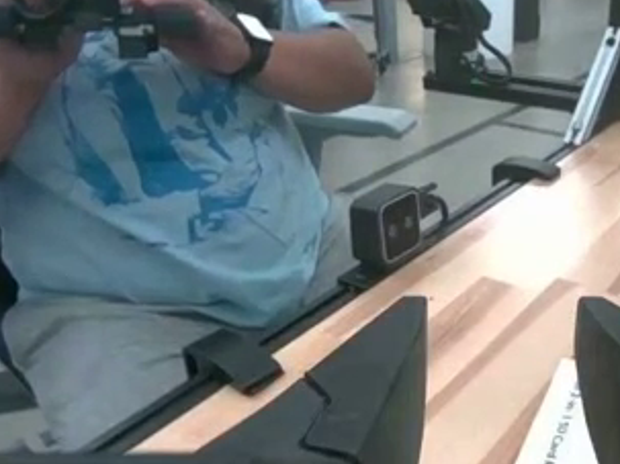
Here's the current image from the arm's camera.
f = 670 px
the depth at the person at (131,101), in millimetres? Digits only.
618
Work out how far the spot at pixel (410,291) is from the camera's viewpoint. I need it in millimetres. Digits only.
444
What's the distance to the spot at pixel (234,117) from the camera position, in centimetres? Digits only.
65.0
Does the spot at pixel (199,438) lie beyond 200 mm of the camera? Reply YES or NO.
YES
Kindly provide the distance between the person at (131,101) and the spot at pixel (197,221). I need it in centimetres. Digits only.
12.0
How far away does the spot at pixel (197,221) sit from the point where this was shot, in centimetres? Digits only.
64.1
